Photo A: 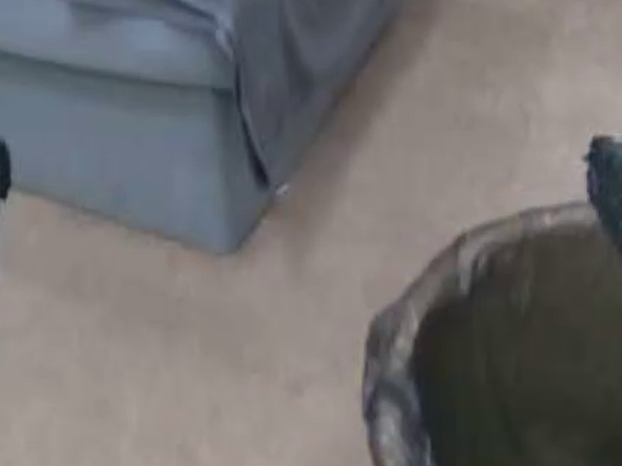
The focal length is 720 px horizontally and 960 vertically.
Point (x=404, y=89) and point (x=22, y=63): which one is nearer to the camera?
The nearer one is point (x=22, y=63).
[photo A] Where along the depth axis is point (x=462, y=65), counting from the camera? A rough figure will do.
Somewhere near 1091 mm.
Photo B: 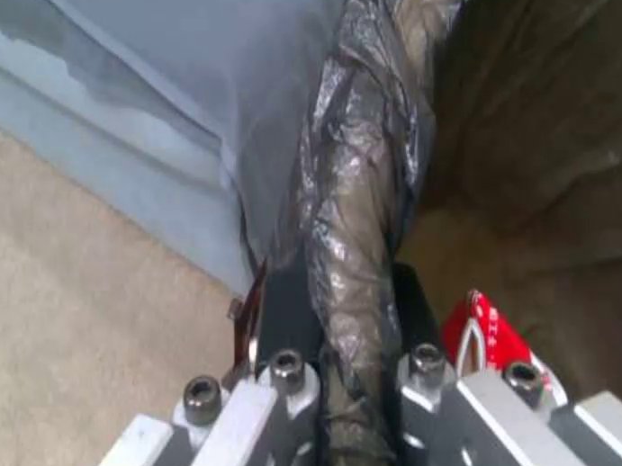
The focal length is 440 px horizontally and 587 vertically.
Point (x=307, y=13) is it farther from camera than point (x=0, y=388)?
no
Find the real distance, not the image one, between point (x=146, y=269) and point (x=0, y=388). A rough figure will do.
Roughly 219 mm in a straight line.
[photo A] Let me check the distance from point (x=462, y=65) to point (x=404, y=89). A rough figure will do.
Somewhere around 102 mm.
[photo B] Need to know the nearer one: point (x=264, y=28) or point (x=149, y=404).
The nearer one is point (x=264, y=28).
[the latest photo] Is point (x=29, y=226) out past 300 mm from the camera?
yes
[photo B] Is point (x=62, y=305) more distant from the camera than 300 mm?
yes
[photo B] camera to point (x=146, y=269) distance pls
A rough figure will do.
Estimated at 642 mm.
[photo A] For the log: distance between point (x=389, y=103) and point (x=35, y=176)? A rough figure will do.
Roughly 509 mm.
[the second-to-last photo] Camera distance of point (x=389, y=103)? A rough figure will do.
About 1037 mm from the camera.
